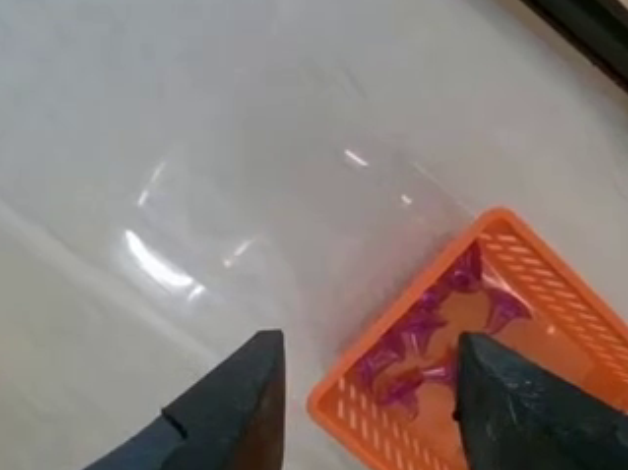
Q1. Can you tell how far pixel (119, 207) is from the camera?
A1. approx. 29.7 centimeters

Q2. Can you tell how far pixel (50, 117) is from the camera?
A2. approx. 29.0 centimeters

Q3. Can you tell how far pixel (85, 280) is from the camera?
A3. approx. 30.0 centimeters

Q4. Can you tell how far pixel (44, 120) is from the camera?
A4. approx. 29.0 centimeters

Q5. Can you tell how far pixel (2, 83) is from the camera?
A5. approx. 28.7 centimeters

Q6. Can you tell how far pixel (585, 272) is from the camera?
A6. approx. 31.3 centimeters

